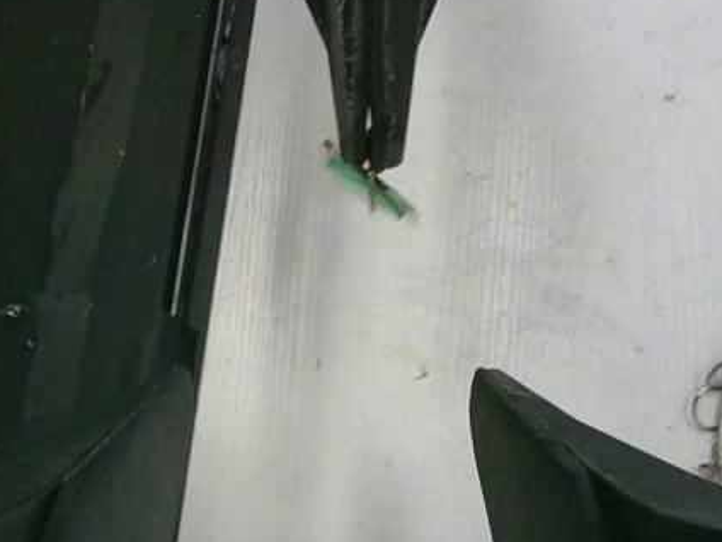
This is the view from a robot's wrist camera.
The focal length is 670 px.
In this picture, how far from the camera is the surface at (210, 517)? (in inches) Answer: I'd estimate 12.0 in.
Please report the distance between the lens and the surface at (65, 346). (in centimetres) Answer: 33.0 cm, roughly.
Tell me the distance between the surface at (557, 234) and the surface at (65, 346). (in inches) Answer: I'd say 9.9 in.
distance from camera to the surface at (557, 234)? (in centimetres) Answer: That's 33.3 cm.
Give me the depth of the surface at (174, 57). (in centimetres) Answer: 37.0 cm or so.
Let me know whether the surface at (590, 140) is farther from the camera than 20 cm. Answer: yes
